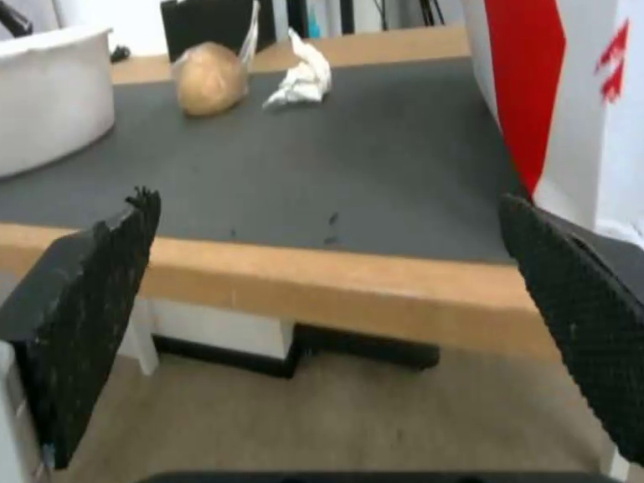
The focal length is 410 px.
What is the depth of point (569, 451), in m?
1.00
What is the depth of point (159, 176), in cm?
37.8
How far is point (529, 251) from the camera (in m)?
0.11
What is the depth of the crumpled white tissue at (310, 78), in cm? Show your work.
Actual size ≈ 5.8 cm
Edges: (286, 70), (330, 85)
Size in the image = √((330 - 286)² + (85 - 70)²) = 46 px
Depth = focal length · actual size / size in the image = 410 · 5.8 / 46 = 51.7 cm
